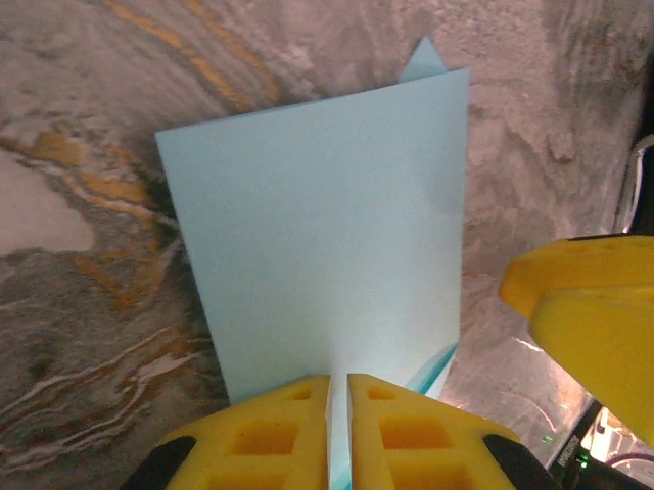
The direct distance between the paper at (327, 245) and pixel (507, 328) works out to 14 cm.
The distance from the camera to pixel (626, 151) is 27 cm.
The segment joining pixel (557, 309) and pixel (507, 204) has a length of 6 cm.
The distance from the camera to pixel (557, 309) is 11 cm.
